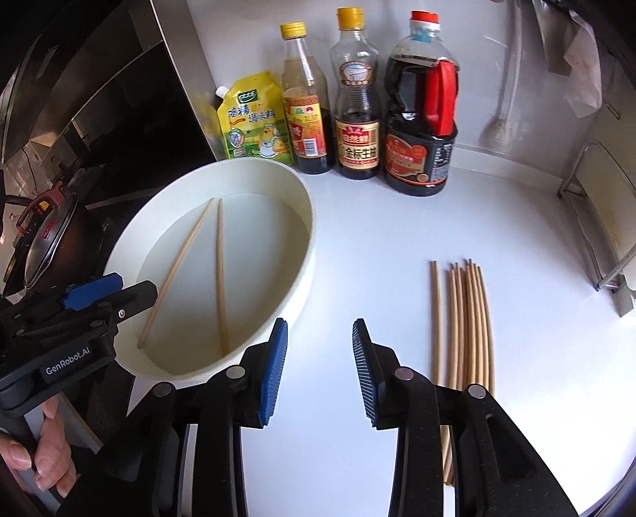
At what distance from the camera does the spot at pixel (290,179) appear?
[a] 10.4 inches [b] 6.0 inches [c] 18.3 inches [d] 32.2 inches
a
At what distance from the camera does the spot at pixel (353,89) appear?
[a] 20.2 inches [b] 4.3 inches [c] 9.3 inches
c
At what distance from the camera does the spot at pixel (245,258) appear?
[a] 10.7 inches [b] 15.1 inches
a
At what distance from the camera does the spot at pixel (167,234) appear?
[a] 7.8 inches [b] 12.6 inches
b
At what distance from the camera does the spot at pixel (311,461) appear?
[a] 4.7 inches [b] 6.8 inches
b
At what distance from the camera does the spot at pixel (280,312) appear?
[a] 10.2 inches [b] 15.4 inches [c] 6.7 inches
c
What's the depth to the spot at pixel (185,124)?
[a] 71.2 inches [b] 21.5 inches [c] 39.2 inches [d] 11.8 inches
d
